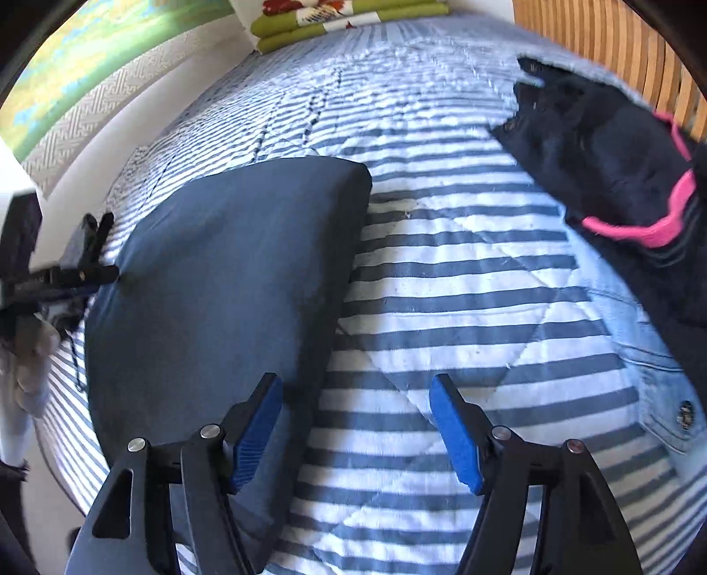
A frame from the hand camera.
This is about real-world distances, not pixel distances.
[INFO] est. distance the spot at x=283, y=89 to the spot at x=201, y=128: 7.7 in
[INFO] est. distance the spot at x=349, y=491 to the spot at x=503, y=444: 3.3 in
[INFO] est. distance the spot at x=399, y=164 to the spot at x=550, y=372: 6.8 in
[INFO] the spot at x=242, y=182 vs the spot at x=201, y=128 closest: The spot at x=242, y=182
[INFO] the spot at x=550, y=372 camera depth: 4.2 in
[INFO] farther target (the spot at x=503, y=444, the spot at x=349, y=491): The spot at x=349, y=491
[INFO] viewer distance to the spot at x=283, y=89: 14.0 in
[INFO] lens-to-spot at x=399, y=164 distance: 7.4 in
